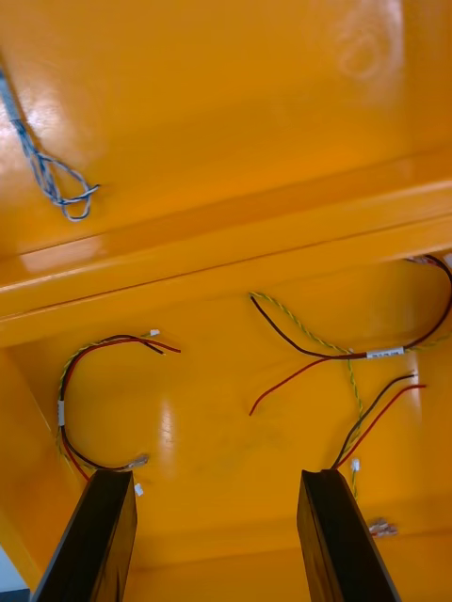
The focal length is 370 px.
### Is it pixel (417, 220) or pixel (277, 486) that's closer to the camera?
pixel (417, 220)

### How do pixel (202, 490) and pixel (369, 108) compare, which is closer to the camera?
pixel (369, 108)

### What is the direct line distance between pixel (369, 108) and pixel (417, 220)? Answer in m.
0.08 m

### Distance of pixel (202, 490) relative to pixel (277, 486)? Answer in m.
0.06 m

### If I'm looking through this camera, how far away is pixel (332, 87)? Answer in m.
0.19 m

### please estimate depth for pixel (429, 339)
Answer in m.
0.24 m

